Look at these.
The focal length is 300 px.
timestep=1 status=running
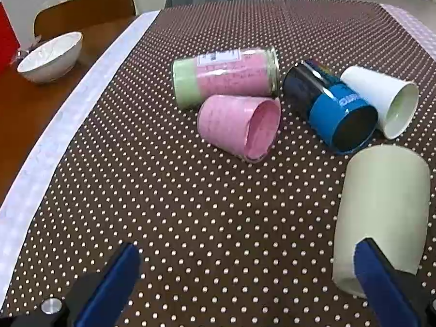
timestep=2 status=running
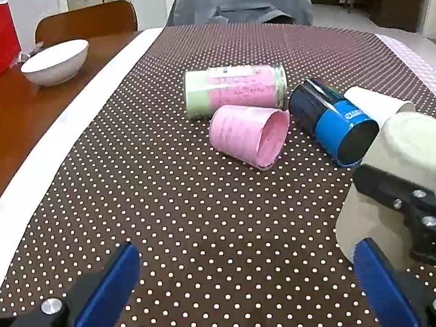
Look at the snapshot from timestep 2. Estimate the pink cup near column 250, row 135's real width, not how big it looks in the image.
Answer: 5.9 centimetres
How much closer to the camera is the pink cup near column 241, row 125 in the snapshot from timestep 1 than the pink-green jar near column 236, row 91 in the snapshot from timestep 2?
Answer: 8.4 centimetres
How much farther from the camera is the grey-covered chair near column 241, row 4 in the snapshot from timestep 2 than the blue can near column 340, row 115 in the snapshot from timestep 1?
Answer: 67.0 centimetres
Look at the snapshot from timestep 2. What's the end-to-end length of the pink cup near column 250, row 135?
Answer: 9.0 centimetres
